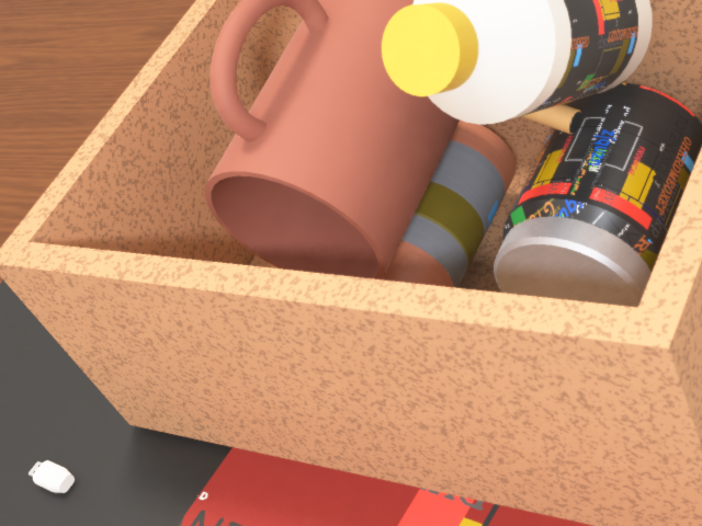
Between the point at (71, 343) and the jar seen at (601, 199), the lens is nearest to the jar seen at (601, 199).
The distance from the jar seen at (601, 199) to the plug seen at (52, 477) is 296 millimeters.
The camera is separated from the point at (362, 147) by 470 millimeters.
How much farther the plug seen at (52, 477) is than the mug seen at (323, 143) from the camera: 113 millimeters.
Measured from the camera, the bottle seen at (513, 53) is 403 millimeters away.
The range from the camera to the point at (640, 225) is 465 millimeters.
